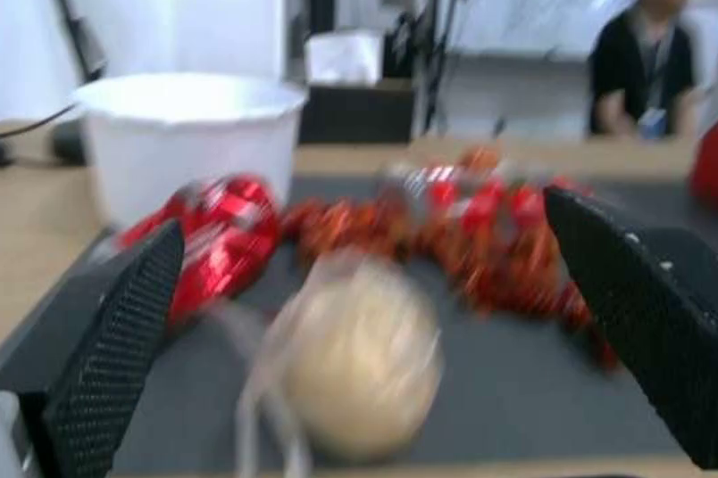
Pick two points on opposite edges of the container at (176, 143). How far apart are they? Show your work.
Physical span ≈ 20.2 cm
Edges: (89, 156), (297, 127)
Span in the image = √((297 − 89)² + (156 − 127)²) = 210 px
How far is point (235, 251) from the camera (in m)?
0.316
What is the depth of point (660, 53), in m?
1.968
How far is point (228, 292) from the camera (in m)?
0.306
